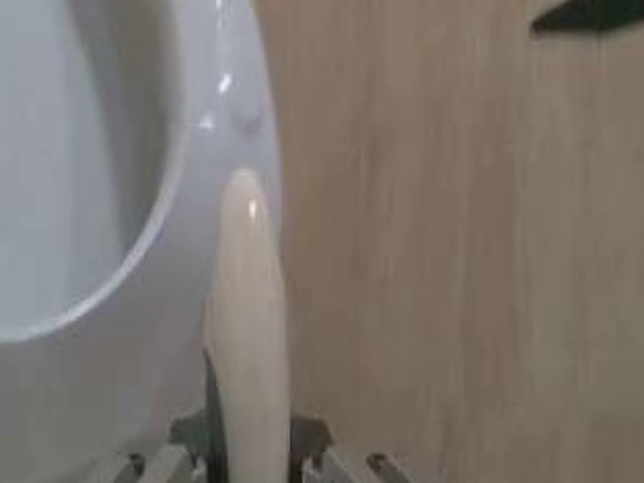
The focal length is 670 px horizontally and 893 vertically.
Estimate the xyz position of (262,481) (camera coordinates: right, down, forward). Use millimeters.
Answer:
(-15, 43, 159)

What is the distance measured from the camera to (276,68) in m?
0.87

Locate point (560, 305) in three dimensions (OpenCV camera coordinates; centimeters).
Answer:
(20.8, 4.2, 63.1)

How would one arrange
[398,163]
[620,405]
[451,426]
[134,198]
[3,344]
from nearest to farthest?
1. [3,344]
2. [134,198]
3. [620,405]
4. [451,426]
5. [398,163]

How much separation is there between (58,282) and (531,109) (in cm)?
46.5

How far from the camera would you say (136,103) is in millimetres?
455

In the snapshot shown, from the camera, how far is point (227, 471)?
0.16 meters

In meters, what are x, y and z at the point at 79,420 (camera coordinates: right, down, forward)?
(-0.127, 0.070, 0.335)

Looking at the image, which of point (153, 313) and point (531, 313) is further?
point (531, 313)

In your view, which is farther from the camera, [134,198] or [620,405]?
[620,405]

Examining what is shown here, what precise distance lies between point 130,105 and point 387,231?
1.161ft

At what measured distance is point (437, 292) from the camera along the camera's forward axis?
69.9cm

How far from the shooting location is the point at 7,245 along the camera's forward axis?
37.5 cm

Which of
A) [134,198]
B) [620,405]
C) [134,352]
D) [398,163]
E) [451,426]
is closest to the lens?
[134,352]

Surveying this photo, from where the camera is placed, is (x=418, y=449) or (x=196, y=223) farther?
(x=418, y=449)

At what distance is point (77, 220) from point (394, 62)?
44.6 cm

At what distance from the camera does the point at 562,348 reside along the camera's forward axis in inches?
24.60

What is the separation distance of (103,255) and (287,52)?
1.592ft

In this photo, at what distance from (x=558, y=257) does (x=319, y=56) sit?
1.113 feet

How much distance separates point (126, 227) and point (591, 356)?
406 mm

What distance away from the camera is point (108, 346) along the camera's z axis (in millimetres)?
335

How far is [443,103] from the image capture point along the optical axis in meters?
0.72

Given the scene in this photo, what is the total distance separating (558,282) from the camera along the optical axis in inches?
25.01
